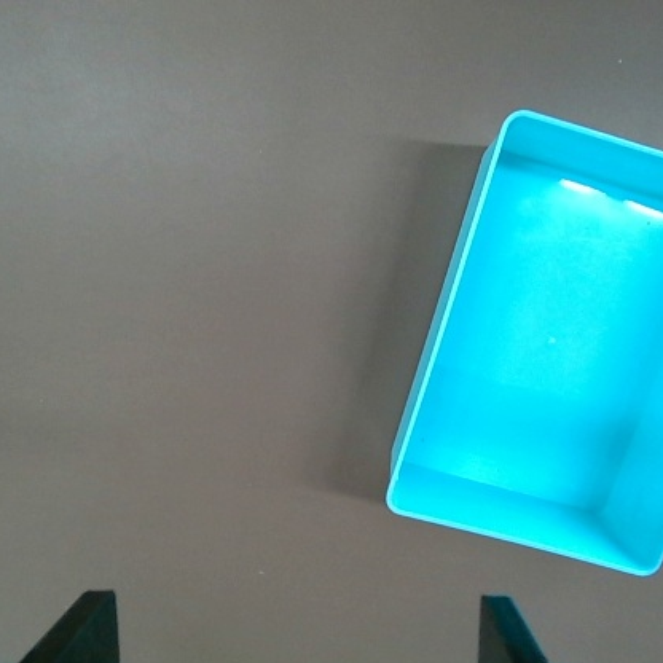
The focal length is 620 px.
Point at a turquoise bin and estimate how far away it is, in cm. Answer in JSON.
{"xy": [619, 271], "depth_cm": 55.5}
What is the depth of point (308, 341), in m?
0.57
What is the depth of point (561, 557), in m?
0.62
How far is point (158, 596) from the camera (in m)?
0.64
